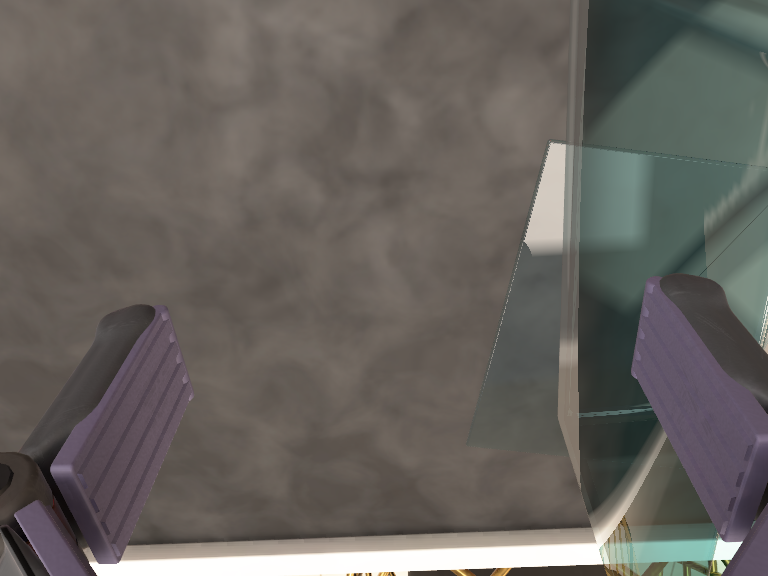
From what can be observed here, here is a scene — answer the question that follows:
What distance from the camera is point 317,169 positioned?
30.8 cm

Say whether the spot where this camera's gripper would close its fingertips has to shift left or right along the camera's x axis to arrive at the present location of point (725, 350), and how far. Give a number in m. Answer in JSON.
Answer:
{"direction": "right", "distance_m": 0.051}

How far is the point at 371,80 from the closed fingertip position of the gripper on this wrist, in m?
0.182

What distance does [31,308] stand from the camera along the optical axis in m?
0.353

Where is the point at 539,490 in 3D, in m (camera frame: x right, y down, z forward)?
(0.104, 0.135, 0.425)

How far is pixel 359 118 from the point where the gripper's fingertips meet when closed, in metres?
0.182

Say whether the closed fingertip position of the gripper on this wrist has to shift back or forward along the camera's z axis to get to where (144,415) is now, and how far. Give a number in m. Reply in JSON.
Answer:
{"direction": "back", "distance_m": 0.018}

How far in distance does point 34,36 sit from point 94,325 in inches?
6.07

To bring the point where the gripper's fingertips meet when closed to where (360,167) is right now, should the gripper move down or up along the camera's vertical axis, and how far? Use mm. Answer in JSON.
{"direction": "up", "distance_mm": 68}

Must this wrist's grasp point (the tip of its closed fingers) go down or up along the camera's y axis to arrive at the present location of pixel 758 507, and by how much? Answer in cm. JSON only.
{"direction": "down", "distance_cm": 2.3}

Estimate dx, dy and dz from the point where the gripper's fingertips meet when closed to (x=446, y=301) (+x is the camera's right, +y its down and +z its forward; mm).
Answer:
(29, -3, 211)

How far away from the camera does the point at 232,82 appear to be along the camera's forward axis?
11.29 inches

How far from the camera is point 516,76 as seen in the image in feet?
0.931

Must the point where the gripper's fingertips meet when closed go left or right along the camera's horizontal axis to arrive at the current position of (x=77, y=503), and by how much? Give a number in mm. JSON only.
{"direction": "left", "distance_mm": 52}

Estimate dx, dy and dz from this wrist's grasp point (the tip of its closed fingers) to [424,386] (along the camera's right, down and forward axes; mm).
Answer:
(19, 48, 243)

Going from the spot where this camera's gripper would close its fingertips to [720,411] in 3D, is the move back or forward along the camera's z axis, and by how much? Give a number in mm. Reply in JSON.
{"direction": "back", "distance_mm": 37}

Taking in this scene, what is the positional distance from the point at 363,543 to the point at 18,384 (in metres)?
0.246

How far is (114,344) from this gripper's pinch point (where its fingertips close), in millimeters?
57

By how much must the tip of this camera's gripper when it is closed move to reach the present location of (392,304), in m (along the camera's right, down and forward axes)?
(0.000, -0.001, 0.213)
